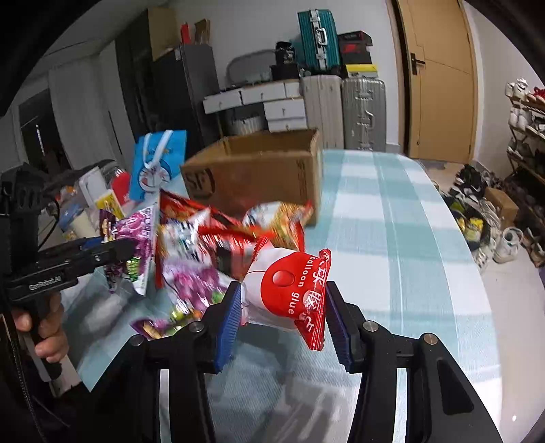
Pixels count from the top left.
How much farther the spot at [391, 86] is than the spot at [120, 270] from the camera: 1.6 m.
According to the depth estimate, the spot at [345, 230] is 0.3 m from the camera.
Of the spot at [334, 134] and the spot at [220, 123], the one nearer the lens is the spot at [334, 134].
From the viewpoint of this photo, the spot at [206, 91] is 2.3 m away.
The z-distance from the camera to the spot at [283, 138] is 0.4 m.
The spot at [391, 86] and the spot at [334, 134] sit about 1.2 m from each other.
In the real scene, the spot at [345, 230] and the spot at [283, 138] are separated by 0.2 m, point to point.
